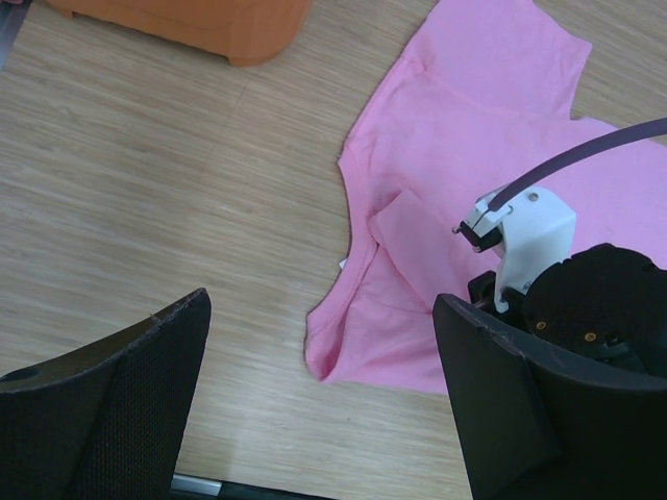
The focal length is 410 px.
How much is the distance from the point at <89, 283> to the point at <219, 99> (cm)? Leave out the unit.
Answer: 19
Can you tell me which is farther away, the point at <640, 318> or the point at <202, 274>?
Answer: point at <202, 274>
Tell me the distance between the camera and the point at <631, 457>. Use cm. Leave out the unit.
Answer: 6
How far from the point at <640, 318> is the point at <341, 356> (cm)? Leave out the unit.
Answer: 25
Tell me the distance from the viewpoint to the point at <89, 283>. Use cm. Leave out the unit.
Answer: 32
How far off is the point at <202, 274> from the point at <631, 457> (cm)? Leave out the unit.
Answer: 32
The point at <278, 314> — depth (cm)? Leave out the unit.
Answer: 36
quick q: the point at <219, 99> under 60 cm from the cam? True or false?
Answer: True.
